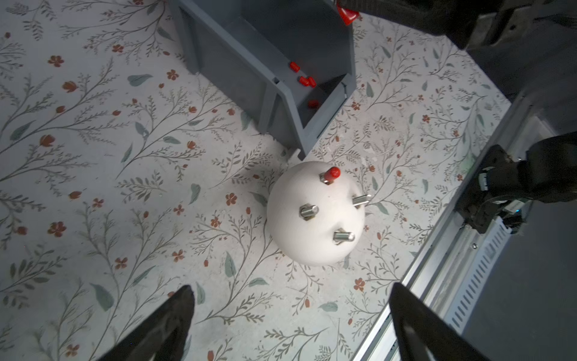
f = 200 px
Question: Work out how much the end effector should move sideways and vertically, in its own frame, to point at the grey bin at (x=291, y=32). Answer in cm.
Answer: Right: 0.5 cm, up: 14.0 cm

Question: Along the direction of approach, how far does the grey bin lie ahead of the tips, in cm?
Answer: Roughly 33.0 cm

